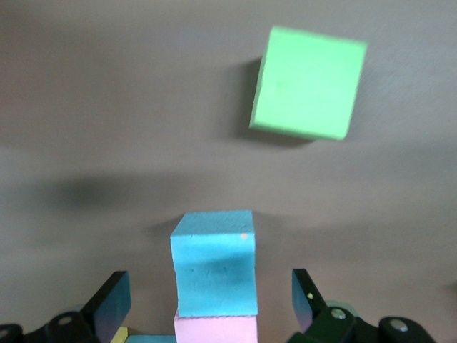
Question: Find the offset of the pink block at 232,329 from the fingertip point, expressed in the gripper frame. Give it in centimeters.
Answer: right 1 centimetre, down 5 centimetres, forward 2 centimetres

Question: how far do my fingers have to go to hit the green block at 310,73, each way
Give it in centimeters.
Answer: right 6 centimetres, up 12 centimetres, forward 2 centimetres

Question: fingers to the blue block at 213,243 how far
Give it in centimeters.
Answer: 2 centimetres

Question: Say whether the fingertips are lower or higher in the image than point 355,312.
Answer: higher

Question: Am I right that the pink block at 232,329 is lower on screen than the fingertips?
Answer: yes

